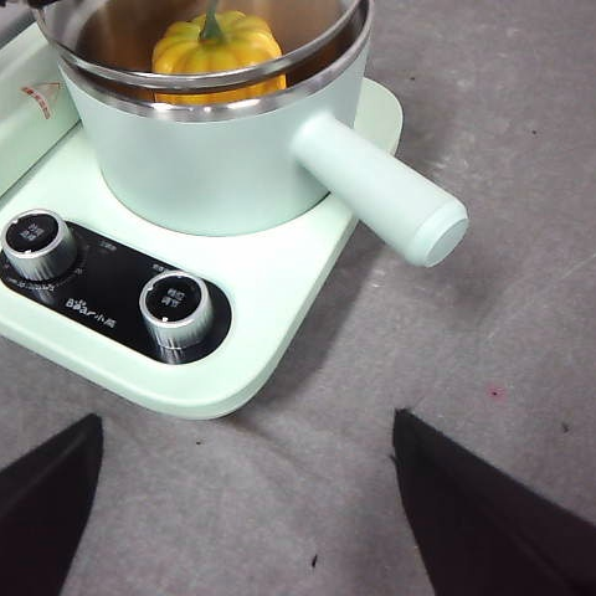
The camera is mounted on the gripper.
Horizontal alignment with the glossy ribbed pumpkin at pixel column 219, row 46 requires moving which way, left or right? left
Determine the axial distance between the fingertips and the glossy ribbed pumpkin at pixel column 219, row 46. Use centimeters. 23.5
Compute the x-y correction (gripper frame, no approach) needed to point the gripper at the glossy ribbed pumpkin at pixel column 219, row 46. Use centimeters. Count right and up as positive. [-1.5, 8.8]
